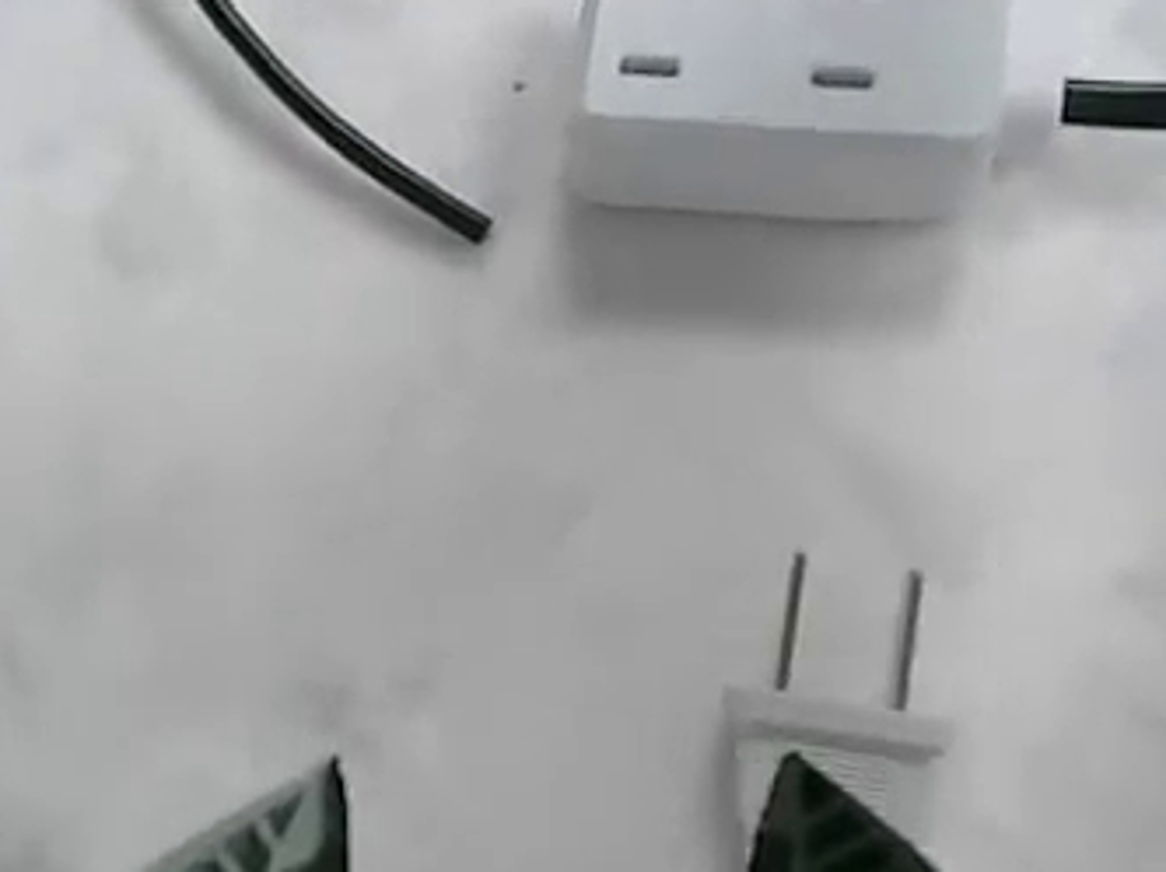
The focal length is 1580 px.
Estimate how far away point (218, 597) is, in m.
0.186
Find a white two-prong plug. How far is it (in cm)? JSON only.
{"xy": [838, 719], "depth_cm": 17.4}
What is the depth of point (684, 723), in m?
0.177
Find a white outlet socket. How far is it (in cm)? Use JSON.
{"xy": [789, 71], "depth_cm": 17.9}
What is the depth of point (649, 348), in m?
0.185
